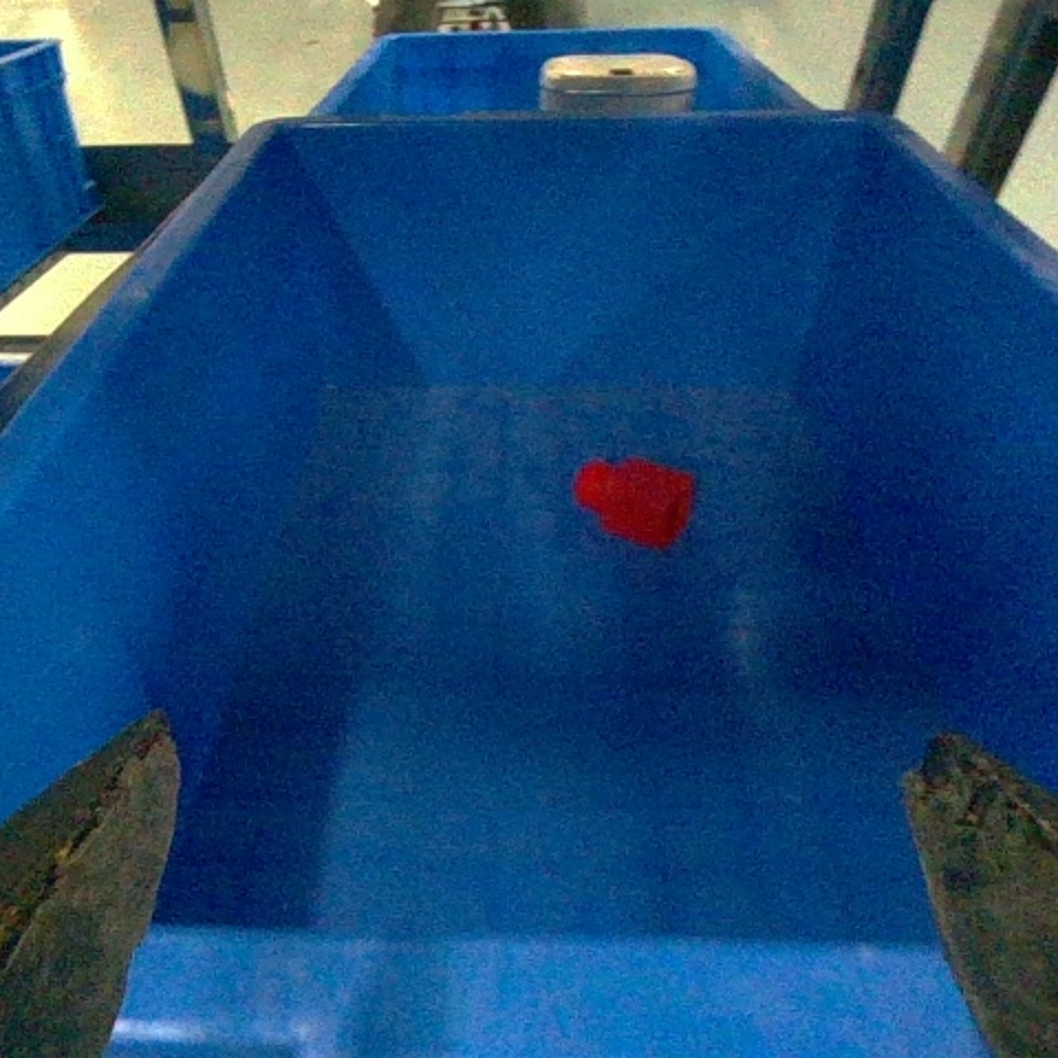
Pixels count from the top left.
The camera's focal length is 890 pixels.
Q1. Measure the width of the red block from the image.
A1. That'd be about 4.3 cm.

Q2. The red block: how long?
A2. 6.5 cm.

